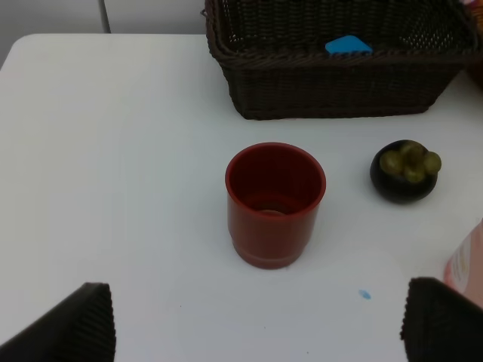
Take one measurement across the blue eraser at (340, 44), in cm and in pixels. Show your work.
Actual size ≈ 5.0 cm
Opposite edges: (325, 45), (365, 43)
Apparent size = √((365 − 325)² + (45 − 43)²) = 40 px
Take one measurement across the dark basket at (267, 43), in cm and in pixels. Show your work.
Actual size ≈ 25.9 cm
Opposite edges: (216, 59), (477, 59)
Apparent size = 477 − 216 = 261 px
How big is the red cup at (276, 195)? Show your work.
Actual size ≈ 11.0 cm
Opposite edges: (273, 143), (281, 267)
Apparent size = √((281 − 273)² + (267 − 143)²) = 124 px
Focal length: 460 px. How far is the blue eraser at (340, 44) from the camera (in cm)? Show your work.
Depth = focal length × actual size ÷ apparent size = 460 × 5.0 ÷ 40 = 57.5 cm
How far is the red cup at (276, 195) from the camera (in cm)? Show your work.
Depth = focal length × actual size ÷ apparent size = 460 × 11.0 ÷ 124 = 40.8 cm
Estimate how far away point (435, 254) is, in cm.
42.6
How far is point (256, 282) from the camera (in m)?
0.403
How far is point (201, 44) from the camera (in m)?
0.630
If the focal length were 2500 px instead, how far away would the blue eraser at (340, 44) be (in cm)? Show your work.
Depth = focal length × actual size ÷ apparent size = 2500 × 5.0 ÷ 40 = 312.5 cm
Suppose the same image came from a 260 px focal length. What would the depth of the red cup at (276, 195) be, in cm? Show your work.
Depth = focal length × actual size ÷ apparent size = 260 × 11.0 ÷ 124 = 23.1 cm
